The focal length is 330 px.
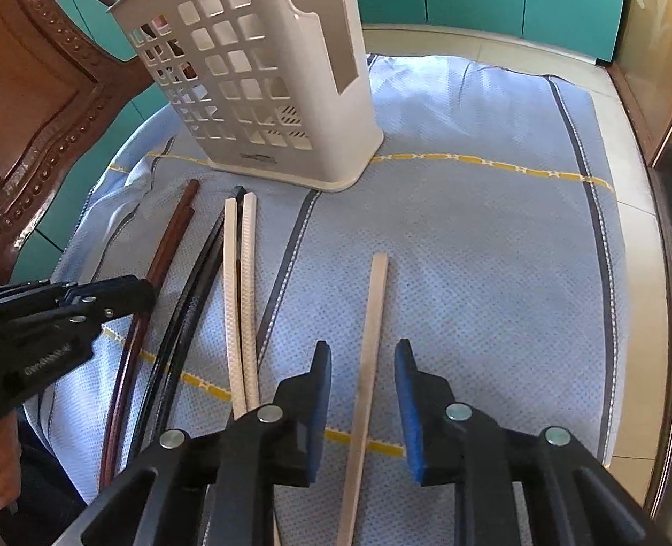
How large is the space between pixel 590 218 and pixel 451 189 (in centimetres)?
8.2

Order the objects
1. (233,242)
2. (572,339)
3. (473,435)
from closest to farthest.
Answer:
(473,435), (572,339), (233,242)

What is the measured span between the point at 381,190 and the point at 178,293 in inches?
5.35

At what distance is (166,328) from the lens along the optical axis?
0.175 m

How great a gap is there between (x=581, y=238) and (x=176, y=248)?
0.242 m

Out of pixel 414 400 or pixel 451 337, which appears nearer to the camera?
pixel 414 400

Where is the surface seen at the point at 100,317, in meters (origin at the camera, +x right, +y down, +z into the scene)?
(-0.126, 0.024, 0.141)

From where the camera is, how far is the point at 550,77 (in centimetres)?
20.1

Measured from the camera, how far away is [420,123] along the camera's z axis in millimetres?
201

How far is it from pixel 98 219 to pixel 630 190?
1069 mm

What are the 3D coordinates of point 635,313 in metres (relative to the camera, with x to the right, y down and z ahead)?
(0.617, 0.088, 0.469)

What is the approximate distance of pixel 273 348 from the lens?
153 millimetres

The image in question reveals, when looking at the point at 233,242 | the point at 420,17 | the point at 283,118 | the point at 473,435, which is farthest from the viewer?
the point at 420,17

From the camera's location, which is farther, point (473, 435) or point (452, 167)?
point (452, 167)

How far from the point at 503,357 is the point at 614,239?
9.3cm

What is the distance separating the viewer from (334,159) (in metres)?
0.175

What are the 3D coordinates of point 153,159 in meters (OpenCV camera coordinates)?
(-0.170, -0.102, 0.257)

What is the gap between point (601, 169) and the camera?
14.8 centimetres

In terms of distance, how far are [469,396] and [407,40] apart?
146.2 centimetres

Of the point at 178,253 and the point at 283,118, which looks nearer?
the point at 283,118

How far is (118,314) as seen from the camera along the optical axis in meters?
0.153

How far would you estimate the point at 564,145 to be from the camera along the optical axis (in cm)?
16.3

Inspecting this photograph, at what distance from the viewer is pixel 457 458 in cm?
6.5
